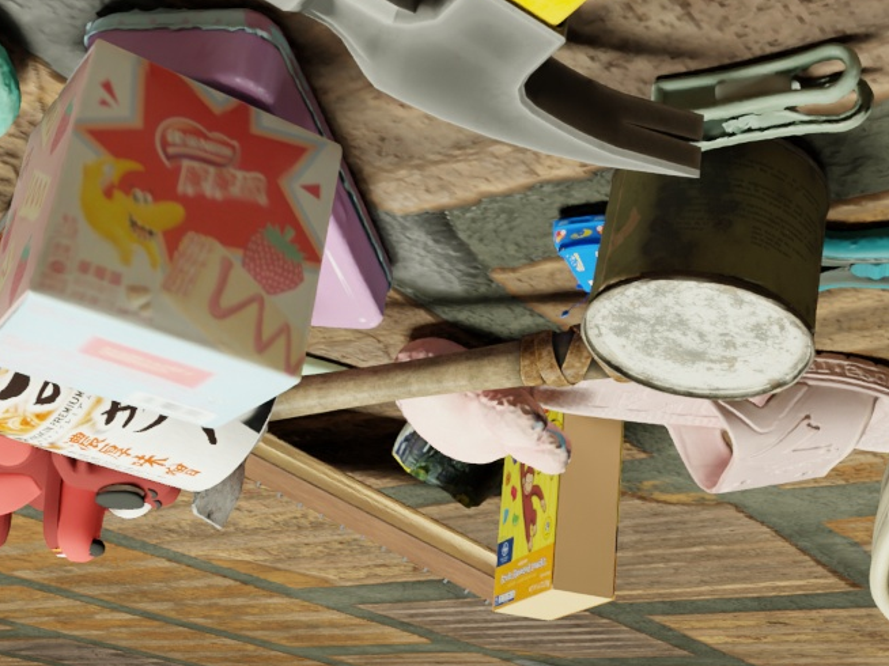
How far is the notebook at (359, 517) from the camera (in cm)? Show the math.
Edge pixels: (252, 454), (492, 577)
True span ≈ 19.0 cm
Span in the image = sqrt((492 - 252)^2 + (577 - 454)^2) = 270 px
Focal length ≈ 1250 px
Depth = focal length * true span / span in the image = 1250 * 19.0 / 270 = 88.0 cm
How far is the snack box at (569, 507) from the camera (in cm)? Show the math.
Edge pixels: (564, 415), (552, 619)
True span ≈ 12.6 cm
Span in the image = sqrt((564 - 552)^2 + (619 - 415)^2) = 204 px
Depth = focal length * true span / span in the image = 1250 * 12.6 / 204 = 77.2 cm
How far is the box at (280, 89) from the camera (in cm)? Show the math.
Edge pixels: (120, 12), (376, 326)
True span ≈ 17.1 cm
Span in the image = sqrt((376 - 120)^2 + (326 - 12)^2) = 405 px
Depth = focal length * true span / span in the image = 1250 * 17.1 / 405 = 52.8 cm
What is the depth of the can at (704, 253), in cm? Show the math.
Edge pixels: (732, 145), (730, 400)
True span ≈ 10.2 cm
Span in the image = sqrt((732 - 730)^2 + (400 - 145)^2) = 255 px
Depth = focal length * true span / span in the image = 1250 * 10.2 / 255 = 50.0 cm
